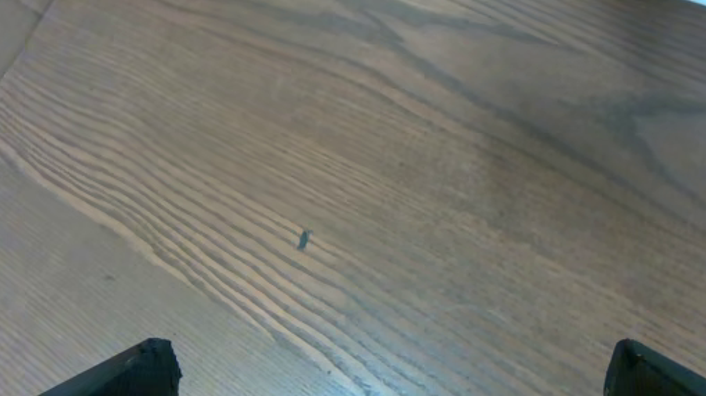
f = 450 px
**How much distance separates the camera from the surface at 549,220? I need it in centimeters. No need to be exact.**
30 centimeters

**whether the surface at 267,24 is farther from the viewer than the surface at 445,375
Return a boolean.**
true

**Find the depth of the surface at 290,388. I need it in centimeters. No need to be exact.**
32 centimeters

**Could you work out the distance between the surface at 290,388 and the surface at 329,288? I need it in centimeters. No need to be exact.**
7 centimeters

